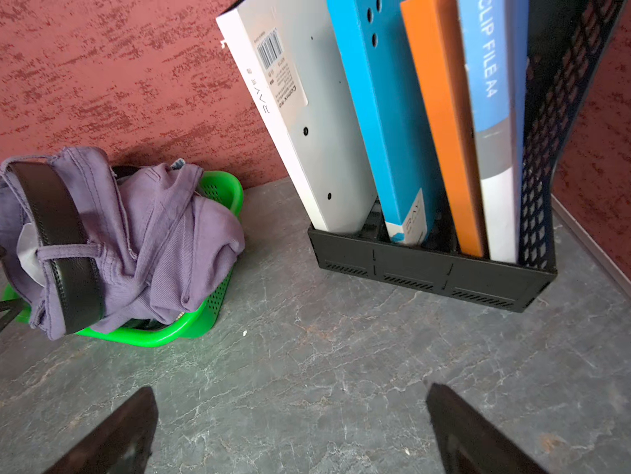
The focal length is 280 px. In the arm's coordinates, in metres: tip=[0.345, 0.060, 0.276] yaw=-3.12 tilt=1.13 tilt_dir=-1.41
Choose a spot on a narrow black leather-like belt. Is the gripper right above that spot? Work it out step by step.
Narrow black leather-like belt: pixel (55, 211)
Where the gripper would land: (361, 453)
Error right in the picture ≈ -0.256 m
Error up in the picture ≈ 0.178 m
Picture right, in the arm's axes = (cos(yaw), sin(yaw)) = (cos(-3.12), sin(-3.12)) = (-1.000, -0.022)
Picture up, in the arm's axes = (-sin(yaw), cos(yaw)) = (0.022, -1.000)
Move = error right × picture right + error up × picture up = -0.256 × (-1.000, -0.022) + 0.178 × (0.022, -1.000) = (0.260, -0.172) m
Goal = tip + move = (0.345, 0.060) + (0.260, -0.172) = (0.605, -0.112) m
Distance to move = √(0.260² + (-0.172)²) = 0.312 m
Lined up (within 0.02 m)? 0.312 ≥ 0.02, so no
